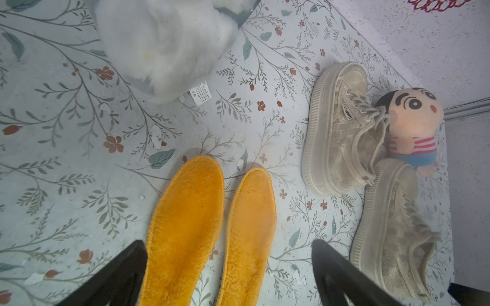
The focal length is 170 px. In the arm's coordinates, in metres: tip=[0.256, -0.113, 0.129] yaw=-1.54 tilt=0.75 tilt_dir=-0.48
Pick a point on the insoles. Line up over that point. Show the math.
Insoles: pixel (185, 225)
Where the gripper would land: (193, 215)
Gap right in the image ≈ -0.007 m
Gap up in the image ≈ -0.010 m
Image right, in the arm's axes = (cos(yaw), sin(yaw)) = (cos(-1.54), sin(-1.54)) = (0.031, -1.000)
Image up, in the arm's axes = (-sin(yaw), cos(yaw)) = (1.000, 0.031)
Move = gap right × image right + gap up × image up = -0.007 × (0.031, -1.000) + (-0.010) × (1.000, 0.031) = (-0.010, 0.007) m
Target = tip + move = (0.256, -0.113) + (-0.010, 0.007) = (0.246, -0.106) m
Length of the move = √((-0.010)² + 0.007²) = 0.012 m
Lined up before the move (within 0.02 m)? 0.012 < 0.02, so yes
